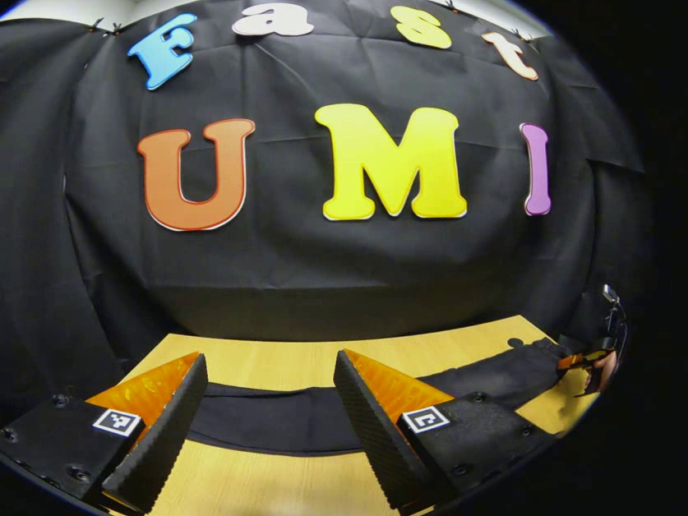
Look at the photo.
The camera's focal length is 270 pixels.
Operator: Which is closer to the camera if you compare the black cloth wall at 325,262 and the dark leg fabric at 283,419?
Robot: the dark leg fabric
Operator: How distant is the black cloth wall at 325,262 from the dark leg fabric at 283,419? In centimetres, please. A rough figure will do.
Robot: approx. 38 centimetres
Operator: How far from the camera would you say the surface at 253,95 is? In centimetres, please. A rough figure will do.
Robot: approx. 52 centimetres
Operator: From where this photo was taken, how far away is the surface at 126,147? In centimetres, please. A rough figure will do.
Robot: approx. 50 centimetres
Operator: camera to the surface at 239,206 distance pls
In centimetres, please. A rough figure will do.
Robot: approx. 55 centimetres
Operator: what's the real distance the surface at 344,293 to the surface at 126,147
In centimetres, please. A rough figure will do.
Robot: approx. 77 centimetres
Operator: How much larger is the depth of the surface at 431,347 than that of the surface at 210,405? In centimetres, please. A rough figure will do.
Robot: approx. 25 centimetres
